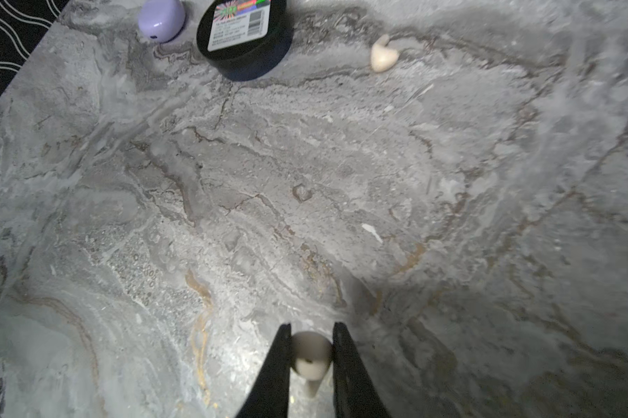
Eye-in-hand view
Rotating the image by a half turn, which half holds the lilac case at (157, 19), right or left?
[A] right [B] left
A
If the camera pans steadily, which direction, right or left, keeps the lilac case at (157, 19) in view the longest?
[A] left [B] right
A
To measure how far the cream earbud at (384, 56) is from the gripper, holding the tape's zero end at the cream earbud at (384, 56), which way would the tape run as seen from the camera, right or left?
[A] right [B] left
B
